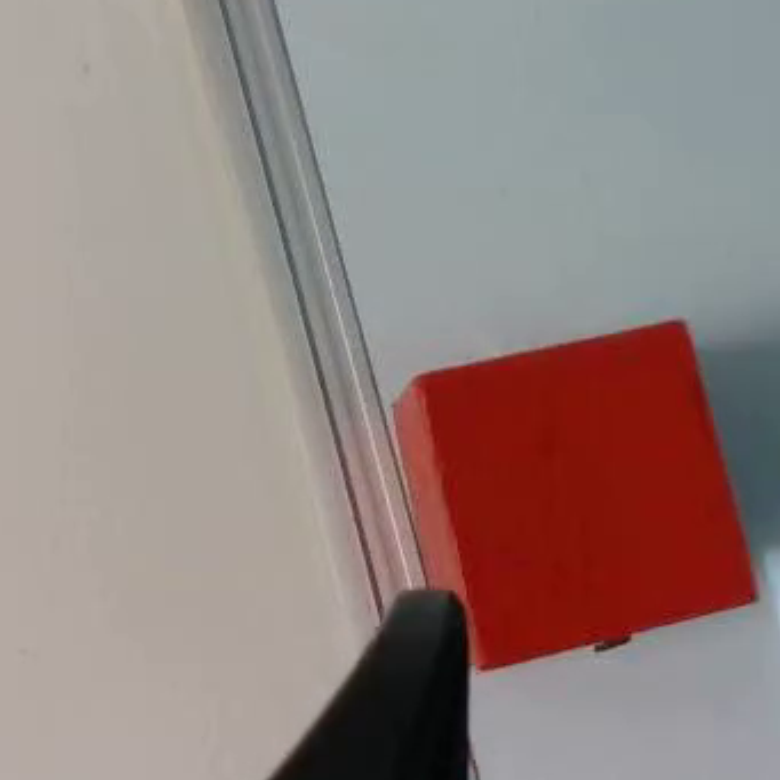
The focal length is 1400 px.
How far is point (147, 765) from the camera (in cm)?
27.6
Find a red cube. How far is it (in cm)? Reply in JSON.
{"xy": [579, 488], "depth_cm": 24.8}
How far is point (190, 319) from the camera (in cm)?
30.1
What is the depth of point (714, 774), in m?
0.293
